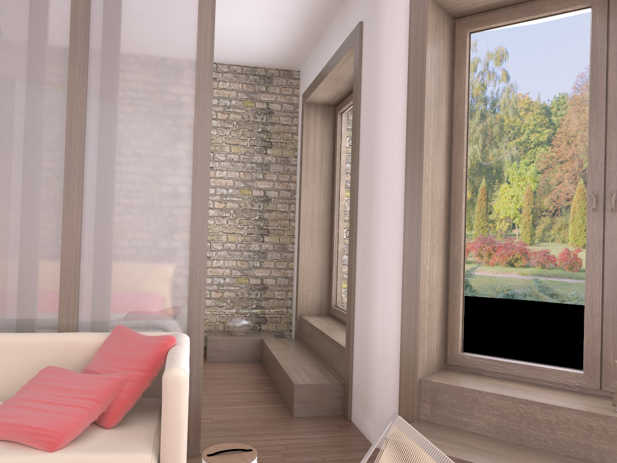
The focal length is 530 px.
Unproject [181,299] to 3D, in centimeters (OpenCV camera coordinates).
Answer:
(-74, 40, 312)

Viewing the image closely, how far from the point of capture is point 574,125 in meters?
3.04

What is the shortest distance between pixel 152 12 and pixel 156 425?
2.27 m

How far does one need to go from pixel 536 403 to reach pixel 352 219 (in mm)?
1709

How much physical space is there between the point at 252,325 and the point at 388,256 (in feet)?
9.40

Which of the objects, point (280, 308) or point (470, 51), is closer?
point (470, 51)

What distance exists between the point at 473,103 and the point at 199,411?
2.53 meters

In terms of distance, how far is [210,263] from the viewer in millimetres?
5945

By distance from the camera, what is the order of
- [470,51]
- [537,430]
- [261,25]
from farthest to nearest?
[261,25] > [470,51] > [537,430]

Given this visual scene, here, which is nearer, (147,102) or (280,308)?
(147,102)

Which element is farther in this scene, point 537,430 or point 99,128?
point 99,128

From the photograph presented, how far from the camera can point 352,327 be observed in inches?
151

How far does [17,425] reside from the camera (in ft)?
6.82

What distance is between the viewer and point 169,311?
3.11m

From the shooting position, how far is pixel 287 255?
241 inches

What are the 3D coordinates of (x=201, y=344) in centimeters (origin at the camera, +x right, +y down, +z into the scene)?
(-63, 66, 313)

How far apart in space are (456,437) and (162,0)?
9.74 feet

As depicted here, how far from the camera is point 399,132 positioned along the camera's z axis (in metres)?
3.31

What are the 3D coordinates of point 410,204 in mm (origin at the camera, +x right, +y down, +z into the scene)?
(614, -165, 3213)

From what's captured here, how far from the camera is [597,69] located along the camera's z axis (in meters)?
2.96

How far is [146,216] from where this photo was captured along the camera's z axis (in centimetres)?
309

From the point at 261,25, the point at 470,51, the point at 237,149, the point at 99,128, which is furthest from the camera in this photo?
the point at 237,149

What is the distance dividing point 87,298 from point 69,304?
0.31 ft
